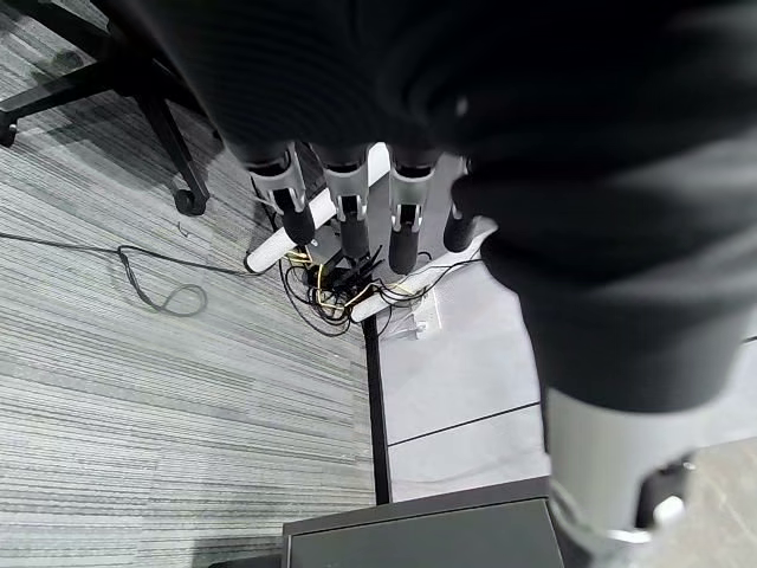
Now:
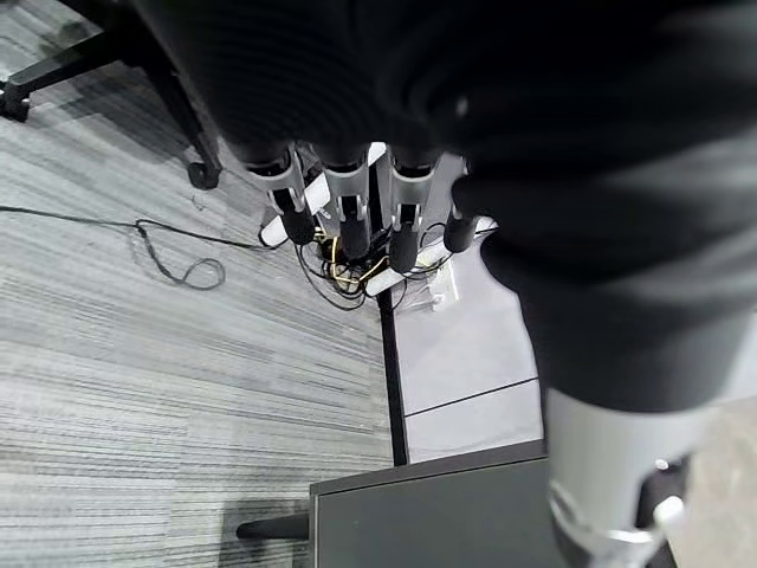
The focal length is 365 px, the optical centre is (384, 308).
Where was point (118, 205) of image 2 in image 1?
[101, 230]
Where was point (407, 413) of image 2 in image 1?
[390, 443]
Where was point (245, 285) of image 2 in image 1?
[227, 311]
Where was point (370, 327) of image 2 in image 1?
[355, 353]
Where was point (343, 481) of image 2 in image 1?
[319, 520]
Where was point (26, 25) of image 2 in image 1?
[19, 52]
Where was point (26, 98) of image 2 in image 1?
[14, 124]
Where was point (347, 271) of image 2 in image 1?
[332, 297]
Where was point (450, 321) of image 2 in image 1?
[434, 349]
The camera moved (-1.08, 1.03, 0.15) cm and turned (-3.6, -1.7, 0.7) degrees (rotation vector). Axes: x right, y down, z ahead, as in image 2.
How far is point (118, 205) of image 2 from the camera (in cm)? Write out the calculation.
Same point in image 1: (101, 230)
Lens distortion: small
With the camera's turn undone = (101, 230) rotated by (3.6, 1.7, -0.7) degrees = (113, 211)
Shift in y = 211 − 205 = 6 px, too small to triangulate
Depth ≈ 63.3 cm
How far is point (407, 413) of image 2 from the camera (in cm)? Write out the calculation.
Same point in image 1: (390, 443)
Lens distortion: small
With the camera's turn undone = (390, 443) rotated by (3.6, 1.7, -0.7) degrees = (402, 417)
Shift in x = 402 − 407 = -5 px, too small to triangulate
Depth ≈ 91.1 cm
